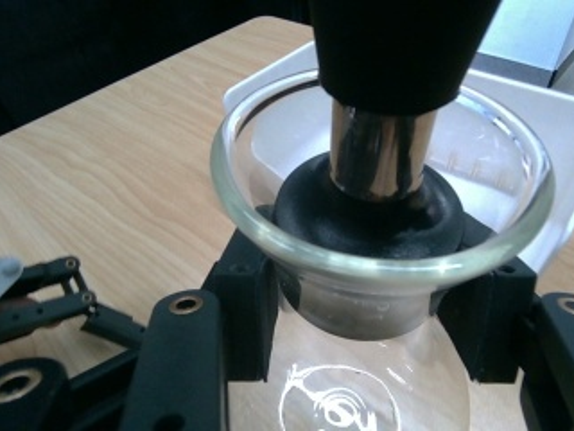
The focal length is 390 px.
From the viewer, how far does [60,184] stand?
38.6 centimetres

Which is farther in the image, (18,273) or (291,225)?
(18,273)

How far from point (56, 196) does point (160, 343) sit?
1.209 ft

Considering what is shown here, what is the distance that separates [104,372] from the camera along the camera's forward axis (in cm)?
6.6

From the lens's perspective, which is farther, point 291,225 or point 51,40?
point 51,40

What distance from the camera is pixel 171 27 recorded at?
51.60 inches

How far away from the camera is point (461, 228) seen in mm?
69

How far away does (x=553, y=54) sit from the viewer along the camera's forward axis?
1.388m

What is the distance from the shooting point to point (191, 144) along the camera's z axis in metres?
0.406

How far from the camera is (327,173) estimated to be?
74 millimetres

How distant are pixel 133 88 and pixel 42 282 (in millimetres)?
348

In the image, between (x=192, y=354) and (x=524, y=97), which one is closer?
(x=192, y=354)

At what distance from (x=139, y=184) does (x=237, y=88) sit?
14.5 cm

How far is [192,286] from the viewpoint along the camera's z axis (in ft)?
0.926

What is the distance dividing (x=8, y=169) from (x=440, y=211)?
18.25 inches

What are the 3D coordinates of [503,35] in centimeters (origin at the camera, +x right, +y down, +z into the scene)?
(85.2, -71.2, 146.0)

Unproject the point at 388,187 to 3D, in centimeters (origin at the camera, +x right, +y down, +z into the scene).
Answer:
(1.7, -0.5, 6.5)

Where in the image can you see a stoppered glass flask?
(381, 223)
